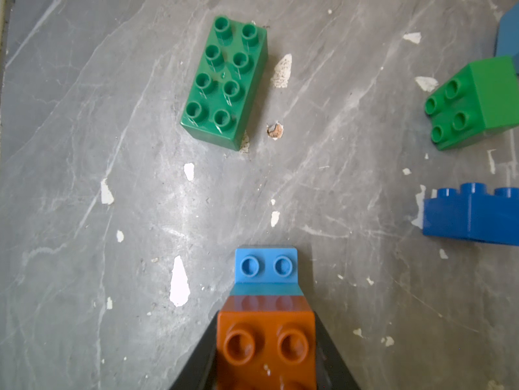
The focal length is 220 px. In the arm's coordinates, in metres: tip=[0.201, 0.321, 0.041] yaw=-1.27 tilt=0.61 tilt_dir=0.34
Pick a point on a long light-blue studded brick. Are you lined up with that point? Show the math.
Long light-blue studded brick: pixel (266, 266)
Where the gripper would land if lowered vertically: (263, 322)
Offset right in the picture ≈ 0.001 m
Offset up in the picture ≈ 0.021 m
Picture right, in the arm's axes = (cos(yaw), sin(yaw)) = (cos(-1.27), sin(-1.27)) = (0.296, -0.955)
Picture up, in the arm's axes = (-sin(yaw), cos(yaw)) = (0.955, 0.296)
Move = offset right · picture right + offset up · picture up = 0.001 · (0.296, -0.955) + 0.021 · (0.955, 0.296) = (0.020, 0.005) m
Target = tip + move = (0.201, 0.321) + (0.020, 0.005) = (0.221, 0.326) m
Length of the move = √(0.020² + 0.005²) = 0.021 m
Lined up (within 0.02 m)? 0.021 ≥ 0.02, so no
